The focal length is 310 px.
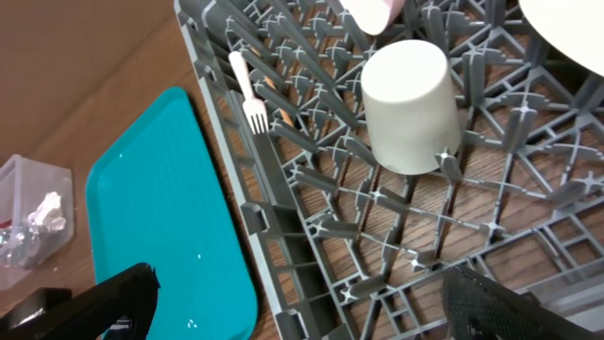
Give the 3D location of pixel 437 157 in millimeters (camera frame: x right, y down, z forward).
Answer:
(103, -8, 228)

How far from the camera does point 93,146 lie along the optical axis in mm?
643

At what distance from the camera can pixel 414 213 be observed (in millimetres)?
284

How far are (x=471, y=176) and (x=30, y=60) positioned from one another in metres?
0.79

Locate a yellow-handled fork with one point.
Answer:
(285,115)

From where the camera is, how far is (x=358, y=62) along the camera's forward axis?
1.157ft

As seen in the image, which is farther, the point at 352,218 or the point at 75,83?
the point at 75,83

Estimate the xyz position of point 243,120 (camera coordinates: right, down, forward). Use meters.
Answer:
(-0.064, -0.055, 0.352)

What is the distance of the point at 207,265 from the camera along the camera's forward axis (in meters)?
0.41

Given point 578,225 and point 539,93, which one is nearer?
point 578,225

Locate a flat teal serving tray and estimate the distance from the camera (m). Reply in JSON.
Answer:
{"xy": [161, 217], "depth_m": 0.475}

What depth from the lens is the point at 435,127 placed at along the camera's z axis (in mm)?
213

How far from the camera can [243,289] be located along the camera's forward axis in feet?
1.21

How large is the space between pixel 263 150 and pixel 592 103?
0.28 metres

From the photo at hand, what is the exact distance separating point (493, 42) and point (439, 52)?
0.387ft

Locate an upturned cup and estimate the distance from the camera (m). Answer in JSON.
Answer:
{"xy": [407, 108], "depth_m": 0.201}

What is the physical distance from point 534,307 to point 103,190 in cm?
66.9

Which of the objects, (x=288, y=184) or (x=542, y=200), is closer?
(x=542, y=200)

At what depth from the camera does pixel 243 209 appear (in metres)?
0.27

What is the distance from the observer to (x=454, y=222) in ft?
0.86
